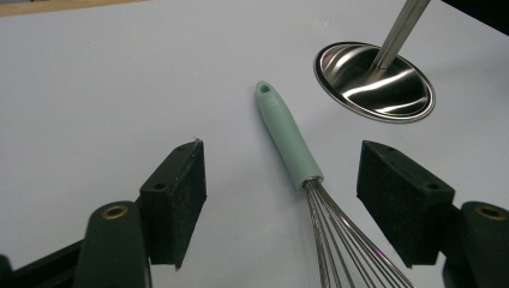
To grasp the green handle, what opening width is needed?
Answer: The physical width of the green handle comes out to 2.1 centimeters.
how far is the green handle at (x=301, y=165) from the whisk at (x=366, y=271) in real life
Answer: The green handle at (x=301, y=165) lies at a distance from the whisk at (x=366, y=271) of about 8.5 centimeters.
